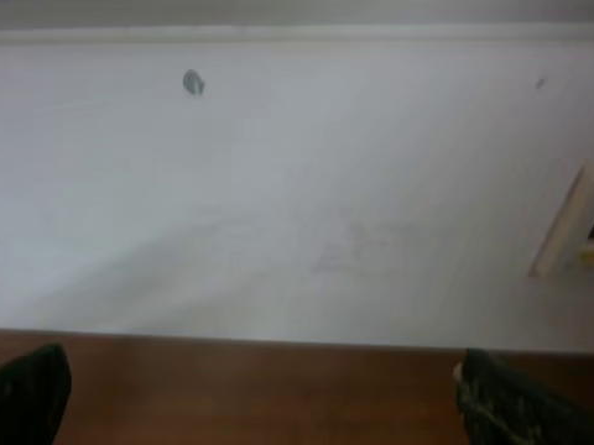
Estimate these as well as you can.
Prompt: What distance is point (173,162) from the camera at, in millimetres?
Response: 375 millimetres.

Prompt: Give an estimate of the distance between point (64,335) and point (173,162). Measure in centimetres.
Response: 32.0 centimetres.

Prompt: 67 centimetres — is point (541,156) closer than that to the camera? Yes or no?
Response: Yes.

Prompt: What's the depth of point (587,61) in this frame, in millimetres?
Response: 325 millimetres.

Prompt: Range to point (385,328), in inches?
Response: 20.1 inches.

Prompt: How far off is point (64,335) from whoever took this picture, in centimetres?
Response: 51.7 centimetres.

